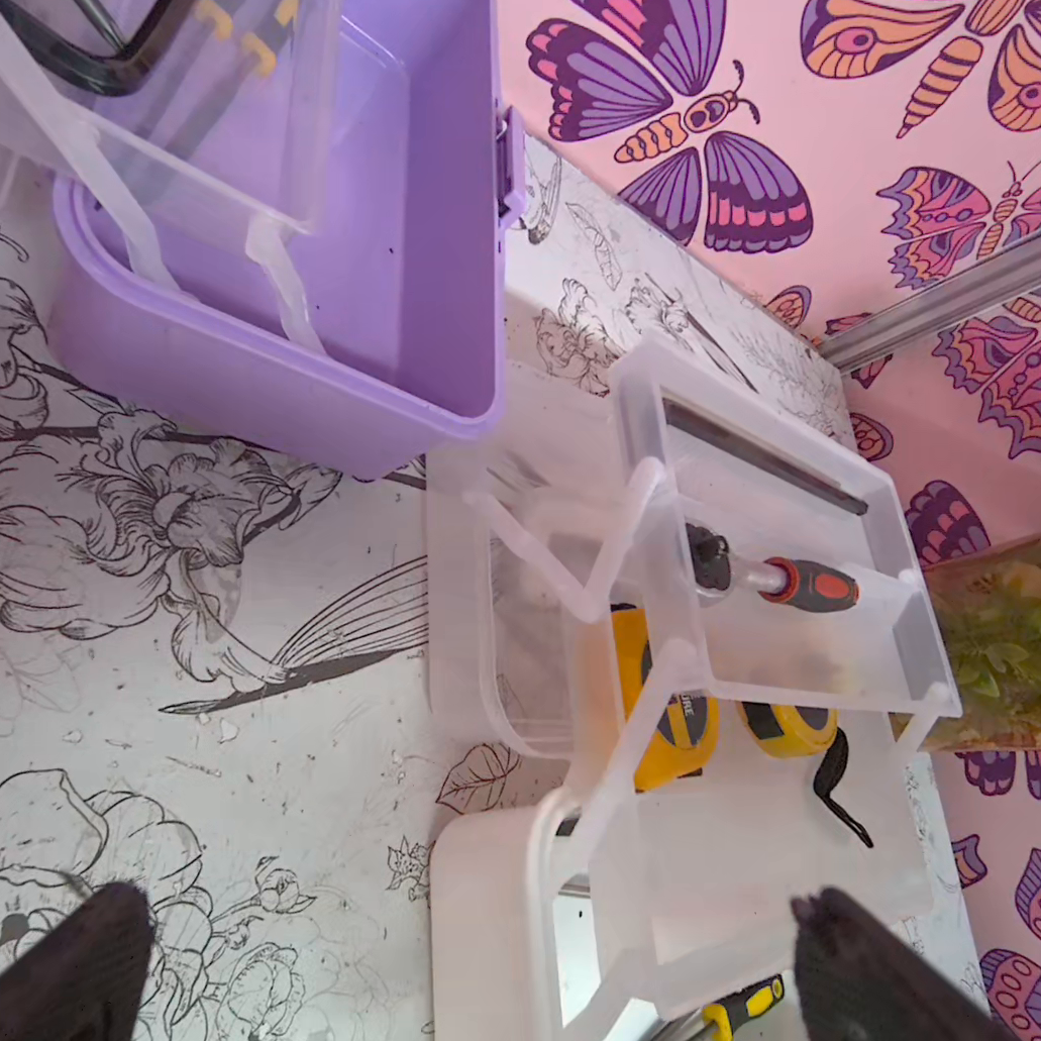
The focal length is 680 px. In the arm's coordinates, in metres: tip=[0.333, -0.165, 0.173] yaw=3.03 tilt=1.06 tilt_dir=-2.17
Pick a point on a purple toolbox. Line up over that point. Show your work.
Purple toolbox: pixel (277, 346)
Spot straight below the gripper: (136, 889)
Gap right in the picture ≈ -0.009 m, ignoring height (the point only appears right of the landing spot because of the viewpoint)
Gap up in the picture ≈ 0.139 m
Picture right, in the arm's axes = (cos(yaw), sin(yaw)) = (cos(3.03), sin(3.03)) = (-0.994, 0.111)
Picture up, in the arm's axes = (-sin(yaw), cos(yaw)) = (-0.111, -0.994)
Move = gap right · picture right + gap up · picture up = -0.009 · (-0.994, 0.111) + 0.139 · (-0.111, -0.994) = (-0.006, -0.139) m
Goal = tip + move = (0.333, -0.165) + (-0.006, -0.139) = (0.327, -0.304) m
Distance to move = √((-0.006)² + (-0.139)²) = 0.139 m
Lined up already (within 0.02 m)? 0.139 ≥ 0.02, so no
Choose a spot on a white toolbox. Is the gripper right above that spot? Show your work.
White toolbox: pixel (487, 997)
Spot straight below the gripper: (136, 889)
Gap right in the picture ≈ 0.111 m
Gap up in the picture ≈ -0.034 m
Picture right, in the arm's axes = (cos(yaw), sin(yaw)) = (cos(3.03), sin(3.03)) = (-0.994, 0.111)
Picture up, in the arm's axes = (-sin(yaw), cos(yaw)) = (-0.111, -0.994)
Move = gap right · picture right + gap up · picture up = 0.111 · (-0.994, 0.111) + (-0.034) · (-0.111, -0.994) = (-0.107, 0.046) m
Goal = tip + move = (0.333, -0.165) + (-0.107, 0.046) = (0.226, -0.119) m
Distance to move = √((-0.107)² + 0.046²) = 0.116 m
Lined up (within 0.02 m)? 0.116 ≥ 0.02, so no
